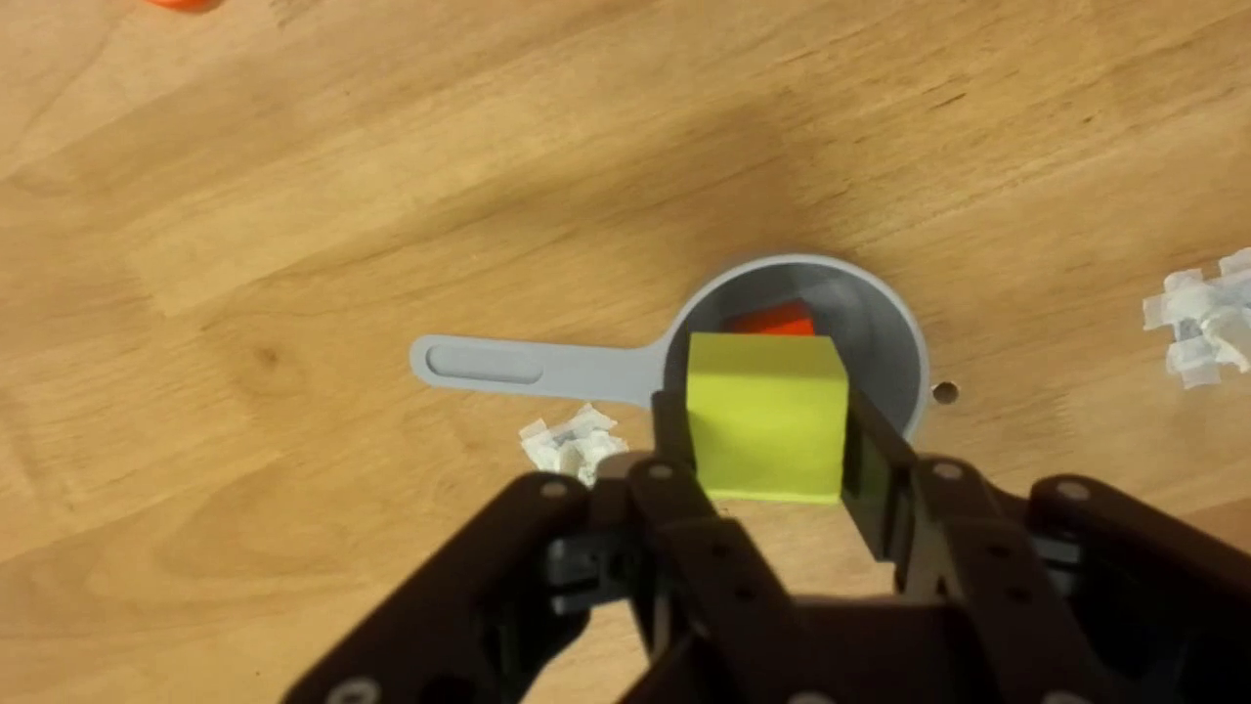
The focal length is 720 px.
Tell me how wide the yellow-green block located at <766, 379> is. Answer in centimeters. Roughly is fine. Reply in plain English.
The physical width of the yellow-green block located at <766, 379> comes out to 3 centimeters.
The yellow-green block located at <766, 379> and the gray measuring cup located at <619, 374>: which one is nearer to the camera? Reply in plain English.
The yellow-green block located at <766, 379> and the gray measuring cup located at <619, 374> differ in depth, and the closer of them is the yellow-green block.
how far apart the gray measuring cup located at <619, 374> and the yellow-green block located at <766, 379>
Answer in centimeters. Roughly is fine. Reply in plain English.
As the crow flies, the gray measuring cup located at <619, 374> to the yellow-green block located at <766, 379> is 9 centimeters.
